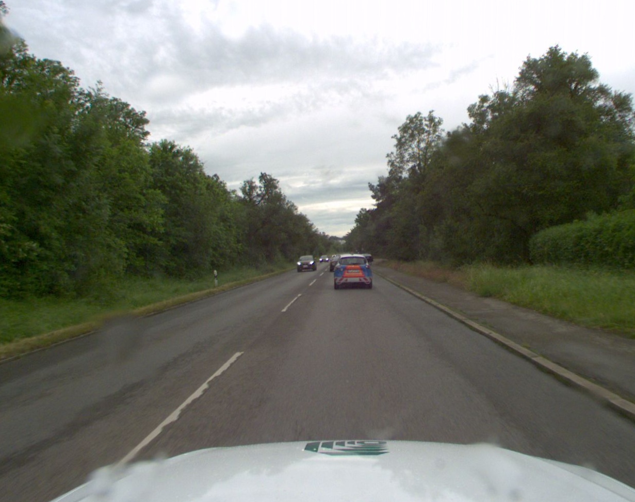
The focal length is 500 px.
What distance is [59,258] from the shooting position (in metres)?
18.2

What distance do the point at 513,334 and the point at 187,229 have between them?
27.0 m

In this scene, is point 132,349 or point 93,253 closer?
point 132,349

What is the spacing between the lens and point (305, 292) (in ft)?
66.7

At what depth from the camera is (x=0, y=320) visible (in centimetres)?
1233

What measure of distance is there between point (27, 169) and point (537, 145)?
19672mm

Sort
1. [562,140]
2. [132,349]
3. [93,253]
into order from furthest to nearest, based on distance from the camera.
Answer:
[562,140]
[93,253]
[132,349]

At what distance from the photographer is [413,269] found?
105 ft

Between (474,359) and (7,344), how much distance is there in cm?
973

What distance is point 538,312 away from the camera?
10.9 m

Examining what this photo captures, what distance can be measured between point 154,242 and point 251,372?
2171 cm

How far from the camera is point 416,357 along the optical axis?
289 inches

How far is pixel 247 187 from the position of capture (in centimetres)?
5627

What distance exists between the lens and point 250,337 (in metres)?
9.47

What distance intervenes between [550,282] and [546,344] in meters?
6.24

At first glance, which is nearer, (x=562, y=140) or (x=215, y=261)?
(x=562, y=140)

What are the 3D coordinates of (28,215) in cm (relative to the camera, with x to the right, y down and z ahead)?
(-927, -111, 1653)

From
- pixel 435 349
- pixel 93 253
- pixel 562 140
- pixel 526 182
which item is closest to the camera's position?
pixel 435 349

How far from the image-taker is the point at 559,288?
40.8 ft

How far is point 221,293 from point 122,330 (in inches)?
469

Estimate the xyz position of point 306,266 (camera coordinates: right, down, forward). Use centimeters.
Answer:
(-102, 162, 5167)

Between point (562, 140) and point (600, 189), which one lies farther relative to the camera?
point (562, 140)

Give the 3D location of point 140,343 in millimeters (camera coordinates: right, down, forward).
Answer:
(-3514, 1816, 10157)
